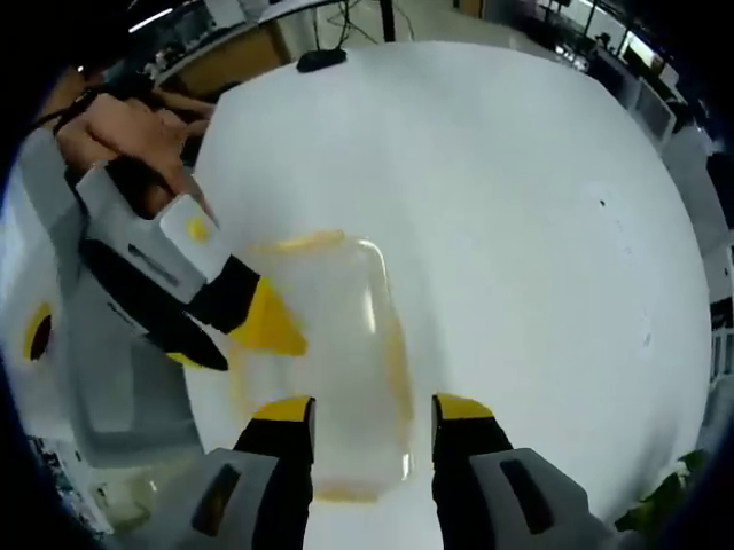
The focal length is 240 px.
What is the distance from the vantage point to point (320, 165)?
0.253 metres

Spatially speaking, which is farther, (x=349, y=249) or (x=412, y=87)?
(x=412, y=87)

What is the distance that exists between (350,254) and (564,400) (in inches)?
10.64

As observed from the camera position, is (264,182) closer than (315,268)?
No

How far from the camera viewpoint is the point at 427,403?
7.32 inches

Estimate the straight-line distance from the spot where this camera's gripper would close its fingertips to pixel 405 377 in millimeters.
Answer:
73

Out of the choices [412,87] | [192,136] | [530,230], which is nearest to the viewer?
[530,230]

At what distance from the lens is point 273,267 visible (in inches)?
8.96

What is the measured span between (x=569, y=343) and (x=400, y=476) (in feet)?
0.695

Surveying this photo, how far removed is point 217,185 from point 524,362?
42.2 centimetres

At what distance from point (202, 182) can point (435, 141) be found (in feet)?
1.082

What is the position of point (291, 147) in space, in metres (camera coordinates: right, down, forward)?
(-0.103, -0.174, 0.266)

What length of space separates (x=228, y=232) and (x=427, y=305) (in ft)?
0.763

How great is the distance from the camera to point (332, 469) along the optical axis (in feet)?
0.576

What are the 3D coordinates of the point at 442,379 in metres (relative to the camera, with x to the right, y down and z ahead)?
(0.060, 0.084, 0.190)

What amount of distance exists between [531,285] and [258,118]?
1.458 feet

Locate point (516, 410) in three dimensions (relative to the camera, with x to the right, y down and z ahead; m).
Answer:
(0.136, 0.121, 0.174)

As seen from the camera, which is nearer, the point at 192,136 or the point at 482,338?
the point at 482,338

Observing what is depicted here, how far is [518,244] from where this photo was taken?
0.211 meters

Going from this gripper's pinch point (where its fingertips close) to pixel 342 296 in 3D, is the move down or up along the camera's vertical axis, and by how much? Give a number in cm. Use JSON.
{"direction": "up", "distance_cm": 4.2}

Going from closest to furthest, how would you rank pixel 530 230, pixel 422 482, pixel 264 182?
pixel 422 482 → pixel 530 230 → pixel 264 182

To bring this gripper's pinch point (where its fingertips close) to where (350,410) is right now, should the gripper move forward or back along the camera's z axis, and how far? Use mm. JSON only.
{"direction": "forward", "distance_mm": 62}

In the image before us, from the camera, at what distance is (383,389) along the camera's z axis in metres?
0.192

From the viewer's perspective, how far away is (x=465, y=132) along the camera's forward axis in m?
0.251

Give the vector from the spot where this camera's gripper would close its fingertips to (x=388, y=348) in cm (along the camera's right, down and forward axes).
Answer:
(0.3, 0.2, 7.3)

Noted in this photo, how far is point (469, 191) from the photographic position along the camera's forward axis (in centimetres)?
22.9

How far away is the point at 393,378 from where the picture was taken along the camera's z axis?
194mm
